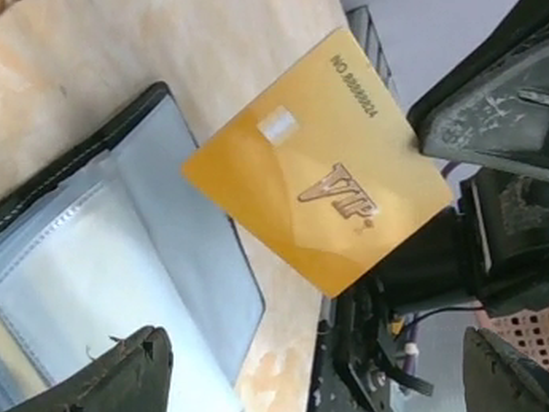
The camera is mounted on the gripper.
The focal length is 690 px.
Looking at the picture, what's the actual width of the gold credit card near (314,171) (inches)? 2.1 in
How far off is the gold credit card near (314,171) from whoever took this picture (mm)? 189 mm
